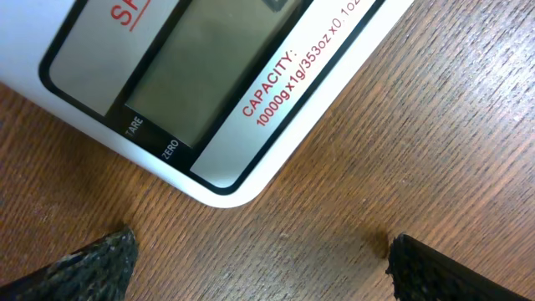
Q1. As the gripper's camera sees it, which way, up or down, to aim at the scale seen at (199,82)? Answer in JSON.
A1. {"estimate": "up"}

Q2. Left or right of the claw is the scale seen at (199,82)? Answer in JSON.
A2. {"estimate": "left"}

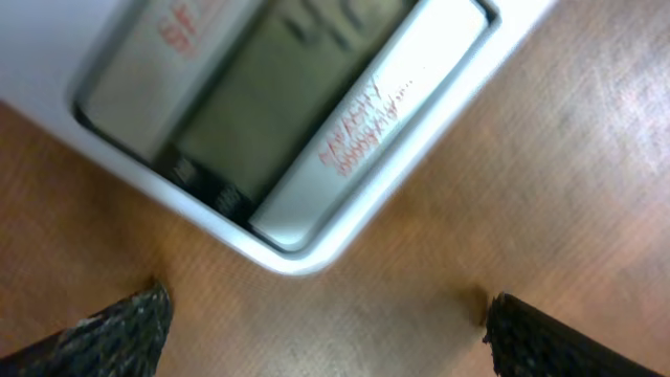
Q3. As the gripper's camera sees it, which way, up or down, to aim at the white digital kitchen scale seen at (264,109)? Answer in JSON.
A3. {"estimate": "up"}

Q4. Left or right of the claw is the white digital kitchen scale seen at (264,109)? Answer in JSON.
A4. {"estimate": "left"}

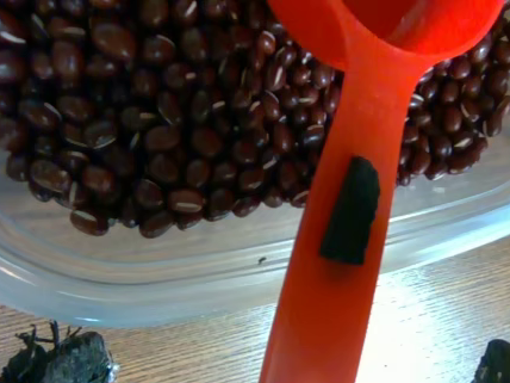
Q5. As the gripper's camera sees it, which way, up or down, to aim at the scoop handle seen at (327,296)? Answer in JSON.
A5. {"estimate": "up"}

